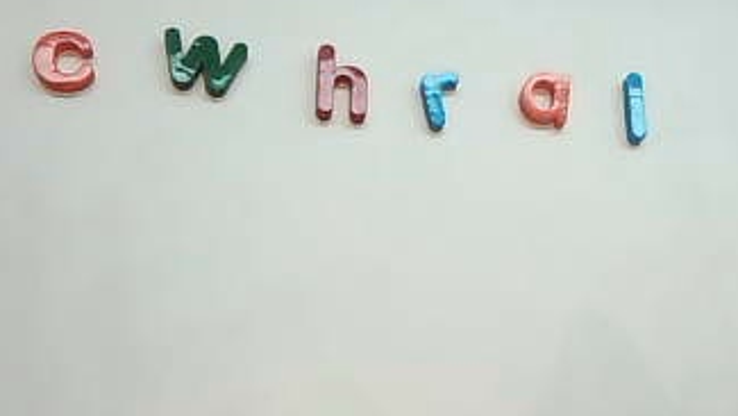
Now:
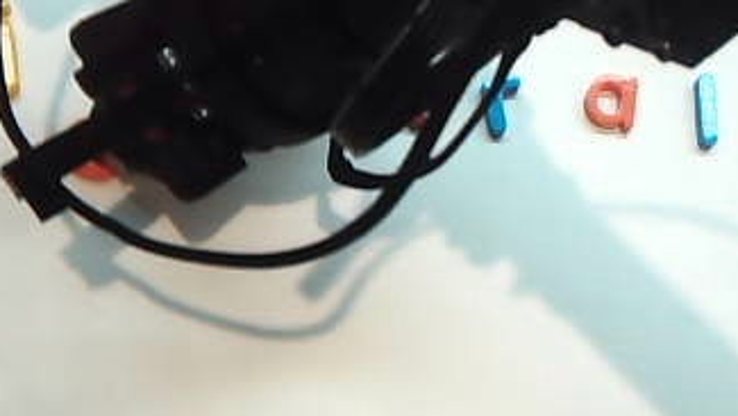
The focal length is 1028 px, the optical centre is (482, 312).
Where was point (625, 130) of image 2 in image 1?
[559, 126]
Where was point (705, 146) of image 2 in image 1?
[634, 142]
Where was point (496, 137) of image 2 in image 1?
[436, 130]
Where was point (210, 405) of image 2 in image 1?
[155, 385]
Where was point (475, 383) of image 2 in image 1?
[418, 363]
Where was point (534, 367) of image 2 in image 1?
[475, 348]
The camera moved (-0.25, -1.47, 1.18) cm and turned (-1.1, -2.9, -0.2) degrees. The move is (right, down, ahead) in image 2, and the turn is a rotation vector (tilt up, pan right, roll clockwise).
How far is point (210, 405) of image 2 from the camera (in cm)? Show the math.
Same point in image 1: (155, 385)
Lens distortion: small
With the camera's turn undone = (155, 385) rotated by (1.1, 2.9, 0.2) degrees = (212, 363)
Parallax in y = 363 − 405 = -42 px
Pixels from centre = 363 − 312 = 51 px
Depth = (focal length × move down − pixels from centre × move ahead) ÷ parallax = (1028 × (-1.47) − 51 × 1.18) ÷ (-42) = (-1511.16 − 60.18) ÷ (-42) = -1571.34 ÷ (-42) = 37.4 cm
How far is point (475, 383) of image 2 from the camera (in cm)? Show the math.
Same point in image 1: (418, 363)
Lens distortion: small
With the camera's turn undone = (418, 363) rotated by (1.1, 2.9, 0.2) degrees = (470, 343)
Parallax in y = 343 − 383 = -40 px
Pixels from centre = 343 − 312 = 31 px
Depth = (focal length × move down − pixels from centre × move ahead) ÷ parallax = (1028 × (-1.47) − 31 × 1.18) ÷ (-40) = (-1511.16 − 36.58) ÷ (-40) = -1547.74 ÷ (-40) = 38.7 cm
